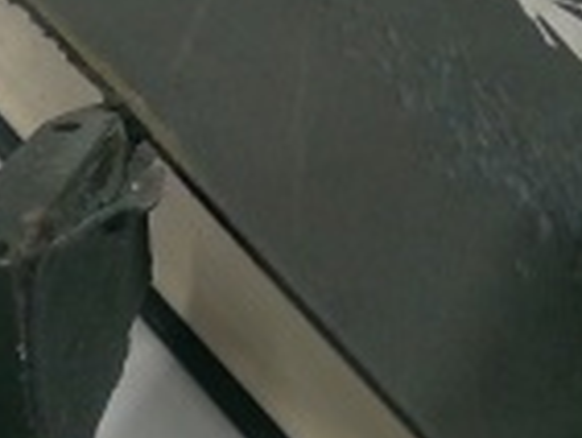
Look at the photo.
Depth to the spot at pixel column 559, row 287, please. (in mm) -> 94 mm.
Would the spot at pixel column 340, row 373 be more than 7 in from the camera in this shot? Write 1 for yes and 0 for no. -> 0
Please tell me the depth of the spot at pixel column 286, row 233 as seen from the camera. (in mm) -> 89 mm.
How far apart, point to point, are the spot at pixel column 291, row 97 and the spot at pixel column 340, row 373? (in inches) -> 1.2 in.
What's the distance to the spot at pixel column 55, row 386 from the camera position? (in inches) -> 2.7 in.
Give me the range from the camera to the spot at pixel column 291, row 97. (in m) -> 0.098 m.
